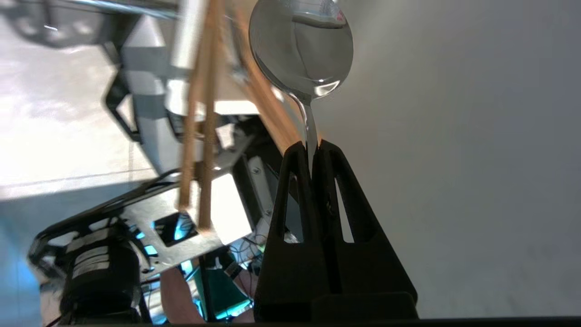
I need to know which of the point at (229, 294) and the point at (137, 54) is farther from the camera.
the point at (229, 294)

I need to know which of the point at (140, 200) and the point at (41, 147) is farther from the camera.
the point at (41, 147)

I need to know which of the point at (248, 204) and the point at (56, 184) is farther from the camera.
the point at (56, 184)

Less than 20 in from the camera: is that where the point at (102, 52) is? (Y/N)
N

